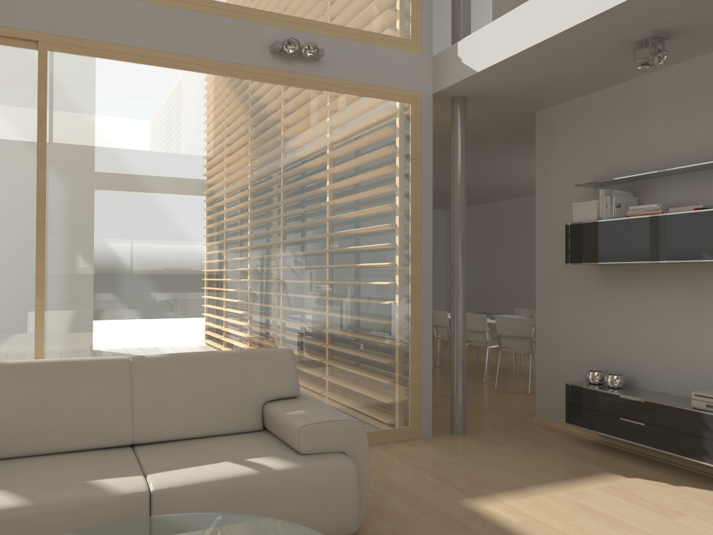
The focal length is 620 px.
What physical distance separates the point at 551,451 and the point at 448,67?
9.64 ft

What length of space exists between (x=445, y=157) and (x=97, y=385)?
211 inches

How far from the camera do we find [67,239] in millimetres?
3730

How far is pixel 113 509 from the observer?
7.75 feet

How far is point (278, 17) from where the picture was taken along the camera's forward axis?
433 cm

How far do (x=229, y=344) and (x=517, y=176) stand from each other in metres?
5.96

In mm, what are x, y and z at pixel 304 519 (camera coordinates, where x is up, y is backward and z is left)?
(-1098, -2694, 226)

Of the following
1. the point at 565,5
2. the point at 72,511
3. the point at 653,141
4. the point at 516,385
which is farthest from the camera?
the point at 516,385

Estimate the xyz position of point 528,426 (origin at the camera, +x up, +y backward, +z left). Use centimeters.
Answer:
(-134, -519, -145)

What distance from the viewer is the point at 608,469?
4.03 metres

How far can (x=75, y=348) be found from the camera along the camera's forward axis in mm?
3743

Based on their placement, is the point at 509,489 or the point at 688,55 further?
the point at 688,55

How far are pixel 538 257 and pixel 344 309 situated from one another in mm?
1908

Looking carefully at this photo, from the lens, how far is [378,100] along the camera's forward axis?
15.3 feet

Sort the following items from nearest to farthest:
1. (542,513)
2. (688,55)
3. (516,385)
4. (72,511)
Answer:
(72,511), (542,513), (688,55), (516,385)

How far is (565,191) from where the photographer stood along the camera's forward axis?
200 inches

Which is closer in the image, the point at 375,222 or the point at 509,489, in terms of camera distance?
the point at 509,489

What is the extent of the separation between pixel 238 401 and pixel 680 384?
2926 millimetres

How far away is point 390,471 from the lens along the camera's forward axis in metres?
3.97

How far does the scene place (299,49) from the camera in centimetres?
426

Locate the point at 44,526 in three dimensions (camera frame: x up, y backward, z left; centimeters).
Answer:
(-94, -225, 114)

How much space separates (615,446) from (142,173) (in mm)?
3855
